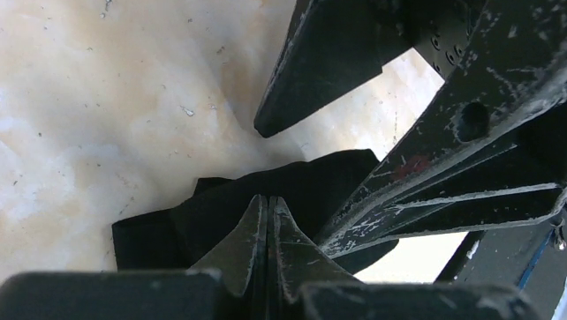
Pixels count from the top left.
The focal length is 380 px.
Say which is nearer to the lens: pixel (464,21) or pixel (169,185).
pixel (464,21)
Estimate the extra distance from the camera to pixel (223,162) compared with pixel (86,181). (Unit: millimeters)
32
So how far away from us is pixel (95,115) in this picture in millimeters?
141
Depth of pixel (86,52) from the viewer in millimeters?
140
Quick one: depth of pixel (163,72) in millimeters?
157
What's the length of the vector from pixel (169,185) to pixel (163,72) in millimeters?
47
